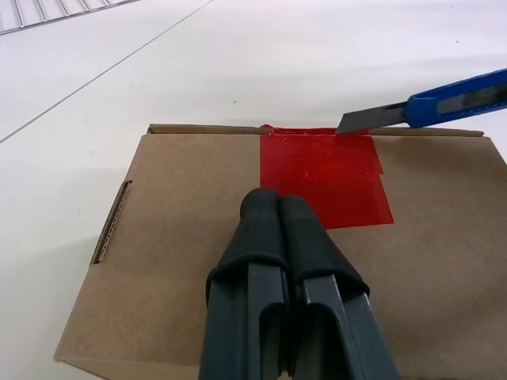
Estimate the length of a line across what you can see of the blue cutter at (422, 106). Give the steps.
Physical size ≈ 1.4 cm
Endpoints: (419, 93), (428, 125)
Apparent size = sqrt((428 - 419)^2 + (125 - 93)^2) = 33 px
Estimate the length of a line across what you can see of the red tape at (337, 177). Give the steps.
Physical size ≈ 4.8 cm
Endpoints: (260, 179), (379, 177)
Apparent size = sqrt((379 - 260)^2 + (179 - 177)^2) = 119 px
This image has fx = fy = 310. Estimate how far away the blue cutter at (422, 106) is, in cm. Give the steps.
Depth = focal length * physical size / apparent size = 310 * 1.4 / 33 = 13.2 cm
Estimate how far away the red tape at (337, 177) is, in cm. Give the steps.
Depth = focal length * physical size / apparent size = 310 * 4.8 / 119 = 12.5 cm
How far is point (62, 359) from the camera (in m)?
0.083
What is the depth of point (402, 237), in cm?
10.6
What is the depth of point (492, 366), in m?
0.078
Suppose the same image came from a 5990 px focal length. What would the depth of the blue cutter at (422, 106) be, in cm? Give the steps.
Depth = focal length * physical size / apparent size = 5990 * 1.4 / 33 = 254.1 cm
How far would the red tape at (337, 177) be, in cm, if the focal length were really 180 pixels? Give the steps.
Depth = focal length * physical size / apparent size = 180 * 4.8 / 119 = 7.3 cm
